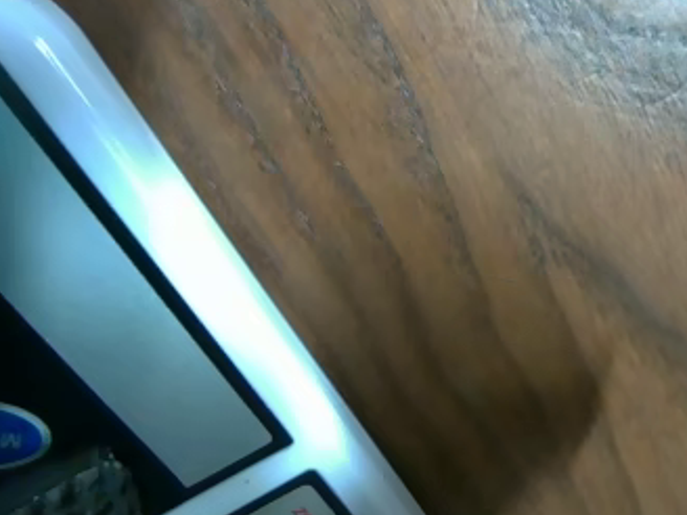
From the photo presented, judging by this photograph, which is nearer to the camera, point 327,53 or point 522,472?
point 327,53

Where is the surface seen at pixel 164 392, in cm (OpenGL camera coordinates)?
(-2.4, -1.9, -9.9)

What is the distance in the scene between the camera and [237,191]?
4.11 inches

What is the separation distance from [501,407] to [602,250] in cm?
3.4

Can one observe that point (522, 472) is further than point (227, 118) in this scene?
Yes

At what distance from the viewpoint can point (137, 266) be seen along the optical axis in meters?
0.092

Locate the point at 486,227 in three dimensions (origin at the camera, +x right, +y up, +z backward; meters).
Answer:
(0.023, 0.005, -0.107)

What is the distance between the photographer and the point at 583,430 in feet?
0.408

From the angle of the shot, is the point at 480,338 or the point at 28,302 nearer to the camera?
the point at 28,302

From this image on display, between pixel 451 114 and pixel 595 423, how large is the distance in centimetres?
6.6

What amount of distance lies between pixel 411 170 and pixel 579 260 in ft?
0.107

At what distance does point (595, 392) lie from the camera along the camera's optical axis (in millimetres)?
121

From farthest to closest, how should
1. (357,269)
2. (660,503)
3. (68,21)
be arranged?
(660,503)
(357,269)
(68,21)

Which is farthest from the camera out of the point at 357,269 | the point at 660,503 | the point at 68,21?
the point at 660,503

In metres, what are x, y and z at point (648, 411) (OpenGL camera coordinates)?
(0.058, -0.030, -0.123)

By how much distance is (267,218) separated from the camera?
0.348 ft

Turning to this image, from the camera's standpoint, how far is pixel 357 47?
9.5 cm

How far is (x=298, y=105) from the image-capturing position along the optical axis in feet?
0.325

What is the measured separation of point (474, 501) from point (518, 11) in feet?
0.298

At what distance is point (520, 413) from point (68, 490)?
0.241 feet

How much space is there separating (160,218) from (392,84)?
0.120 ft

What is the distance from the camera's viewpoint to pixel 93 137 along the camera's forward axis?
0.284 feet

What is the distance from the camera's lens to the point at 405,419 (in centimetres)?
12.2
